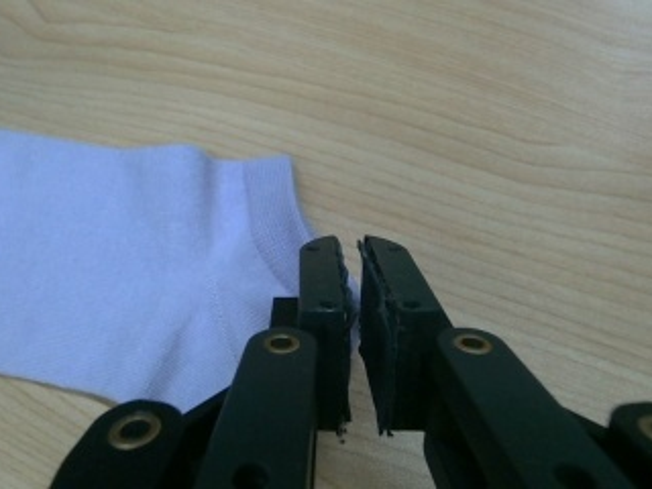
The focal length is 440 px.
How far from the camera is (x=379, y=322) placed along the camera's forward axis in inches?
3.29

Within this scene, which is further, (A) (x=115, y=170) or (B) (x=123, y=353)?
(A) (x=115, y=170)

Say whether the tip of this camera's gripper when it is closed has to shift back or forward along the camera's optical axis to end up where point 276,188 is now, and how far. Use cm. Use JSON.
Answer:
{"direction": "forward", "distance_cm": 3.7}

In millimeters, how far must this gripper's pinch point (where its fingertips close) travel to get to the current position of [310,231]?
33

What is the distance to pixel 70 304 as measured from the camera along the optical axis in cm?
12.9

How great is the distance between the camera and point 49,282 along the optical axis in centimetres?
13.2

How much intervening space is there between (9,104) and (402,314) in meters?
0.18

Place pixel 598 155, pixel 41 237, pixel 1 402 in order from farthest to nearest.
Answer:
1. pixel 598 155
2. pixel 41 237
3. pixel 1 402

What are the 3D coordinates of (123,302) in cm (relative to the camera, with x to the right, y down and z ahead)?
(-6.1, 1.7, 13.0)

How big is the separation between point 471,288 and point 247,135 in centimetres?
9.5

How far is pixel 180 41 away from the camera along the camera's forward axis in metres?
0.18

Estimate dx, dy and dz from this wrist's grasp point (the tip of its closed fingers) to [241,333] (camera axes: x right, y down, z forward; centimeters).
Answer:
(-2.9, 1.9, 1.4)

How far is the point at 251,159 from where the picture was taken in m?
0.16

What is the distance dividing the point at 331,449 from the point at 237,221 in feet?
0.25

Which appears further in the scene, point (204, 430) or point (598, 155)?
point (598, 155)

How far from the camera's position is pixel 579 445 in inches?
2.00

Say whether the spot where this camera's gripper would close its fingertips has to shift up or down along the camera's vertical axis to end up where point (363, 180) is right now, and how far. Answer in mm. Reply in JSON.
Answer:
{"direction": "up", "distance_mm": 29}

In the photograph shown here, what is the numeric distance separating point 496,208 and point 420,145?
0.04 m

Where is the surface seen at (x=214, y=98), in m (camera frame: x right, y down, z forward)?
(-0.043, -0.057, 0.171)

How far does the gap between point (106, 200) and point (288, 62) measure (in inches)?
3.54

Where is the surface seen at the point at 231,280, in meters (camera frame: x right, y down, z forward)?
(-0.029, 0.011, 0.137)

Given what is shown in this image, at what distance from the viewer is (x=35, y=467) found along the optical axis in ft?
0.37

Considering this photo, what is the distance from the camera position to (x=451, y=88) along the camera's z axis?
0.17 meters

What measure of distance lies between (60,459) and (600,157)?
19.5cm

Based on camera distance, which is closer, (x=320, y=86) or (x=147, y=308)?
(x=147, y=308)

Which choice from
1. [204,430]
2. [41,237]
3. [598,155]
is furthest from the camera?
[598,155]

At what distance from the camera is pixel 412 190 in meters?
0.15
